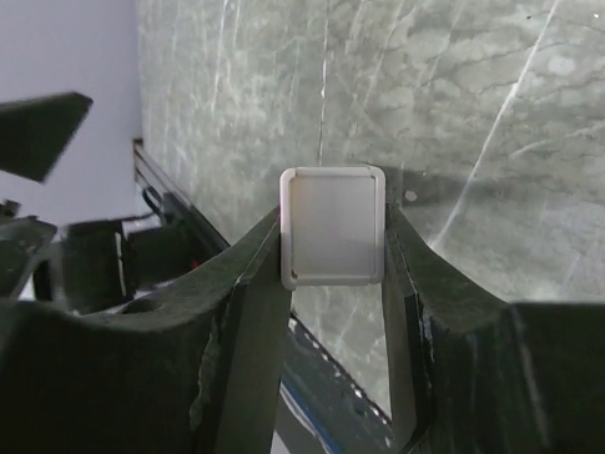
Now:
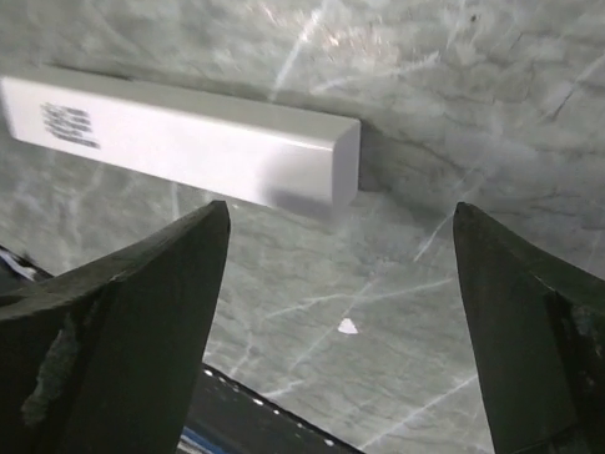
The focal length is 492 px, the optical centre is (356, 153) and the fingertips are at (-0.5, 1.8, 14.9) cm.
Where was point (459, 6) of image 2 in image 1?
out of view
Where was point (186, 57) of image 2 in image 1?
[415, 135]
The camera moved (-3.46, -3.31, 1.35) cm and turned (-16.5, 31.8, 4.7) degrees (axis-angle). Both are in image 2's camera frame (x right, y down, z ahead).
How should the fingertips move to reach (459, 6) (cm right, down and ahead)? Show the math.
Match in image 1: out of view, so can't triangulate
Estimated depth ≈ 14.0 cm
Right of the camera = (x − centre x) × depth ÷ focal length = (459 − 356) × 14.0 ÷ 492 = 2.9 cm
Down from the camera = (y − centre y) × depth ÷ focal length = (6 − 153) × 14.0 ÷ 492 = -4.2 cm
From the fingertips = (right, down, depth) − fingertips = (2.9, -4.2, 14.0) − (-0.5, 1.8, 14.9) = (3.4, -6.0, -0.9) cm
Between the fingers? no
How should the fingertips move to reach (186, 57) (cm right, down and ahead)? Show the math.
Match in image 1: (415, 135)
Lens distortion: small
With the camera's turn undone = (415, 135) rotated by (16.5, -31.8, -4.7) degrees = (111, -19)
Parallax in y = -19 − 57 = -76 px
Pixels from centre = -19 − 153 = -172 px
Depth = (focal length × move down − pixels from centre × move ahead) ÷ parallax = (492 × (-3.31) − (-172) × 1.35) ÷ (-76) = (-1628.52 − (-232.2)) ÷ (-76) = -1396.32 ÷ (-76) = 18.4 cm
Right of the camera = (x − centre x) × depth ÷ focal length = (186 − 356) × 18.4 ÷ 492 = -6.4 cm
Down from the camera = (y − centre y) × depth ÷ focal length = (57 − 153) × 18.4 ÷ 492 = -3.6 cm
From the fingertips = (right, down, depth) − fingertips = (-6.4, -3.6, 18.4) − (-0.5, 1.8, 14.9) = (-5.9, -5.4, 3.5) cm
Between the fingers? no
